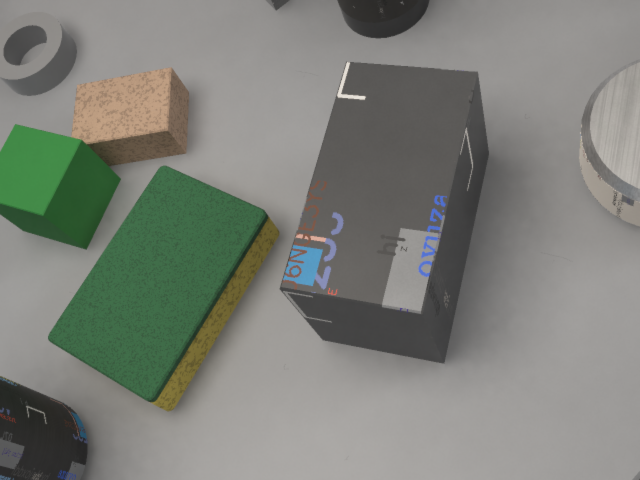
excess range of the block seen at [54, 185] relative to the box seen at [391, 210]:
9.1 cm
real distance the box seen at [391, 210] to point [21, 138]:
23.5 cm
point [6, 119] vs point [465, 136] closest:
point [465, 136]
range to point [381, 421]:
40.2 cm
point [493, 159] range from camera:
44.3 cm
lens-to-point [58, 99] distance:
54.0 cm
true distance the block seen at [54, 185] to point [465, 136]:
22.6 cm
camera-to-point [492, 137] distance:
44.9 cm
